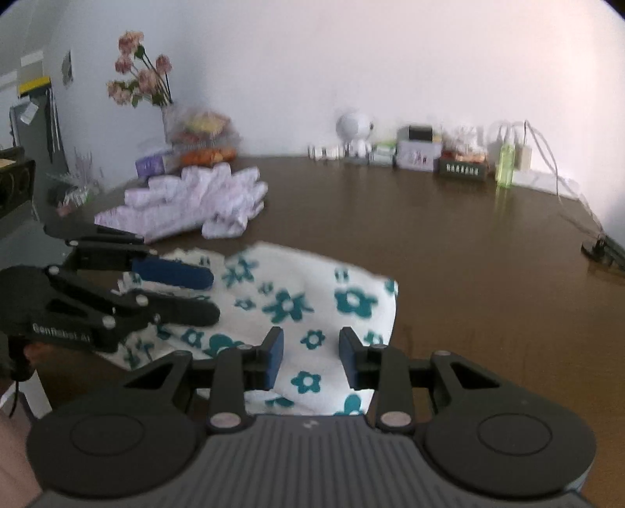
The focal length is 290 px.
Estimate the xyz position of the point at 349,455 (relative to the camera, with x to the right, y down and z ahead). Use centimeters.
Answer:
(0.7, 3.5, 4.5)

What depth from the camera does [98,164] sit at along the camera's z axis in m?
1.52

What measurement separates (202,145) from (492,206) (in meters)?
0.81

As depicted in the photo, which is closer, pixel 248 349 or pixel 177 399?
pixel 177 399

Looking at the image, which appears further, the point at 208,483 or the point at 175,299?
the point at 175,299

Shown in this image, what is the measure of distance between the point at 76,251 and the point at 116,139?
1623 mm

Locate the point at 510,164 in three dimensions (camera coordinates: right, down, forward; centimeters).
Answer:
(38.7, -19.6, 44.8)

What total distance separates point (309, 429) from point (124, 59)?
1107 mm

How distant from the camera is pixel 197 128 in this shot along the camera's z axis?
2.541ft

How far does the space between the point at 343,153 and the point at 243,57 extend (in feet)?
1.49

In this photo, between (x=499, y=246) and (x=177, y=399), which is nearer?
(x=177, y=399)

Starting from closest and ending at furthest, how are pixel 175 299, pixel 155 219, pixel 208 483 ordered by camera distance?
pixel 208 483 < pixel 175 299 < pixel 155 219

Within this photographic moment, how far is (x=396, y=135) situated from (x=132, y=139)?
1.30 m

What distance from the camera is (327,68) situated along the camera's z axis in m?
0.63

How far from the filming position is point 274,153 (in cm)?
85.3

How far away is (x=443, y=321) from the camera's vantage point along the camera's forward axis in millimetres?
224

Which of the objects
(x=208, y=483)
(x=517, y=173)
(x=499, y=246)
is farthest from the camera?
(x=517, y=173)

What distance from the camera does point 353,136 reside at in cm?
65.0

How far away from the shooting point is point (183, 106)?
0.79 meters

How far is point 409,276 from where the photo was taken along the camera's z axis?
27.8cm

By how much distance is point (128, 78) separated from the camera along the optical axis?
0.77 m

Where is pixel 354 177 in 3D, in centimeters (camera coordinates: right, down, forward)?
(8.2, -17.6, 56.5)

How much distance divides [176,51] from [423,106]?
91.7cm
